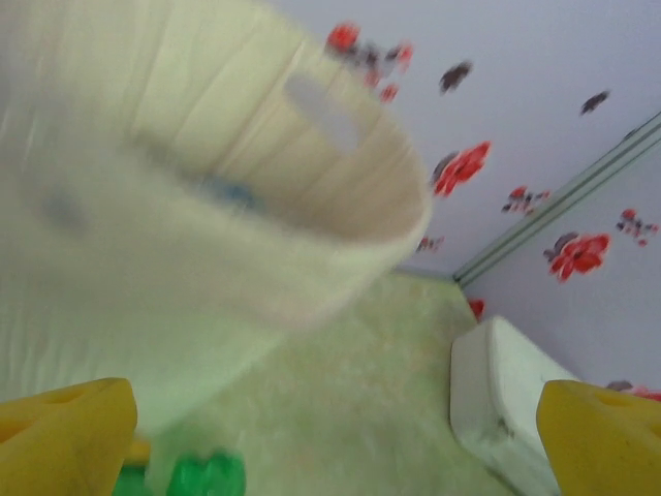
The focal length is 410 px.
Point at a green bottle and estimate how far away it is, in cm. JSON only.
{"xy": [219, 474], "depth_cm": 31.6}
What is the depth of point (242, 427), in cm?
41.1
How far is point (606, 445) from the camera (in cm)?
7.2
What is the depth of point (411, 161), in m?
0.296
